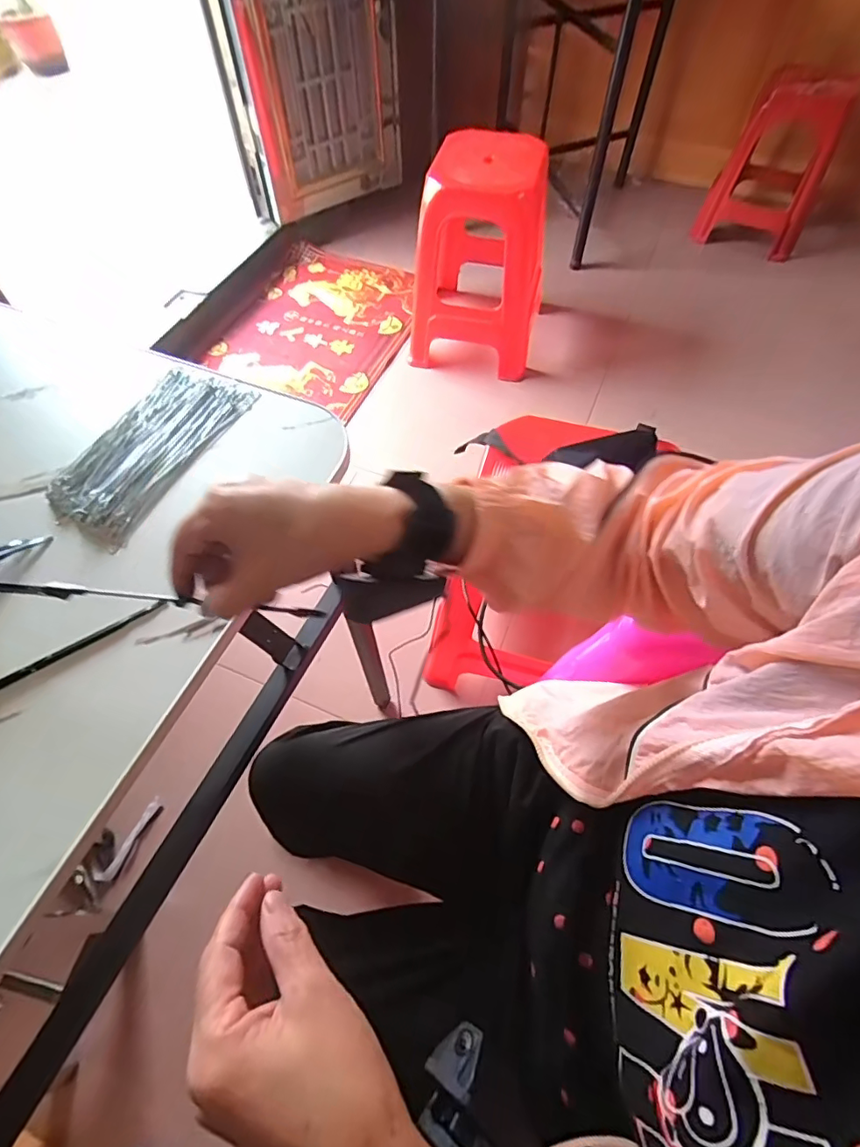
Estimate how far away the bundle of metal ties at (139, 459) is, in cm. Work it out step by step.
Endpoints: (216, 376), (74, 527)
Actual span ~ 17.6 cm
Apparent span = sqrt((216 - 74)**2 + (527 - 376)**2) = 207 px
Focal length ~ 530 px
Depth = focal length * actual span / apparent span = 530 * 17.6 / 207 = 45.1 cm
